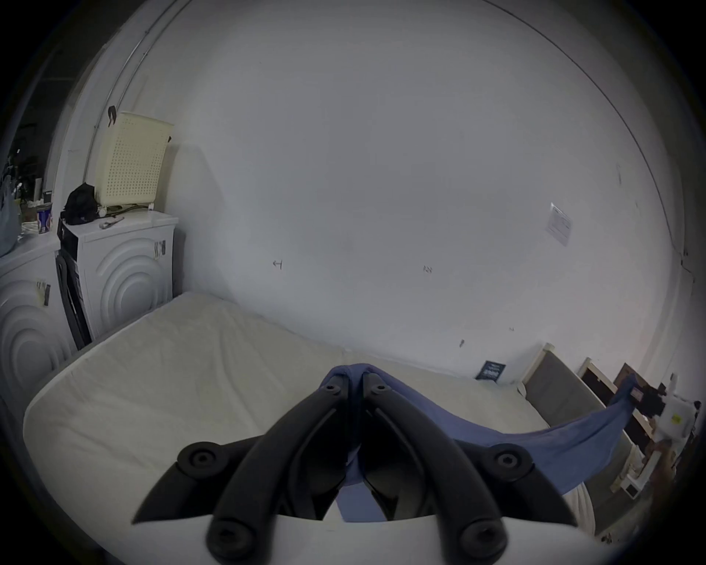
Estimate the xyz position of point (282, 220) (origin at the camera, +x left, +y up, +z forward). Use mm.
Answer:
(307, 272, 845)

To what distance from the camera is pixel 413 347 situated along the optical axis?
1.027m

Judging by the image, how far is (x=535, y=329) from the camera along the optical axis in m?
0.999

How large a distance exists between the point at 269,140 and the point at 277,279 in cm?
63.5

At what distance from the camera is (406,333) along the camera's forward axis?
1.002 metres

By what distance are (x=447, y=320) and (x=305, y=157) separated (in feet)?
3.304

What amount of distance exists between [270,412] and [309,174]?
868 millimetres

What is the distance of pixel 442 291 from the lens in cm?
93.0

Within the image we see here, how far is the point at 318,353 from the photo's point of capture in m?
0.826

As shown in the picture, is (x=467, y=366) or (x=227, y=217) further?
(x=467, y=366)

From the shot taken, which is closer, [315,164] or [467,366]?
[315,164]

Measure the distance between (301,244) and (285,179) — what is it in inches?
11.42

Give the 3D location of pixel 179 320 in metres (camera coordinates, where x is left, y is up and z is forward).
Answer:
(0.666, -0.145, 0.616)

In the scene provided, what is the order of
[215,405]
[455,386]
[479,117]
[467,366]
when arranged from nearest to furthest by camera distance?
1. [215,405]
2. [479,117]
3. [455,386]
4. [467,366]

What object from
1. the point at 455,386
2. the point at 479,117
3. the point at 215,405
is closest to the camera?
the point at 215,405

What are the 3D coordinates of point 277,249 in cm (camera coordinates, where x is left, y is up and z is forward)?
(33.5, 15.0, 88.5)

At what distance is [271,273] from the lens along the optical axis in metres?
0.919

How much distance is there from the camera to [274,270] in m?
0.913

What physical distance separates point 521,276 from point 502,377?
65.0 cm

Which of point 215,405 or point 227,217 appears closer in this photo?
point 215,405

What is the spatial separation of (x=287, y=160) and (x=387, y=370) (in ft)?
3.335

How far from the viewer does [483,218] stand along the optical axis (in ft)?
2.672

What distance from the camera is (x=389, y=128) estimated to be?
709 mm
